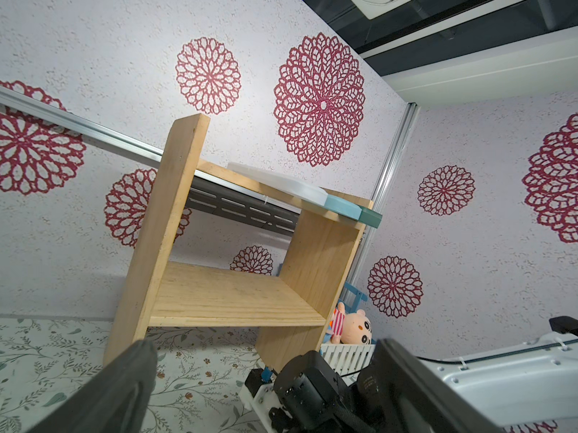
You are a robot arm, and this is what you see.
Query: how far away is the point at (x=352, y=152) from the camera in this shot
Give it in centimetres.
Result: 89.9
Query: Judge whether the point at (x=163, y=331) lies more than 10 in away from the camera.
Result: Yes
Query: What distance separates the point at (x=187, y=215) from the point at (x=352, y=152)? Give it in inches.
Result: 23.8
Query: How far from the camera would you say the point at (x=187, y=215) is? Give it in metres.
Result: 0.673
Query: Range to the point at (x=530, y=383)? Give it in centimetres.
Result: 27.0
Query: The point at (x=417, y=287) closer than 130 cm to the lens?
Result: Yes
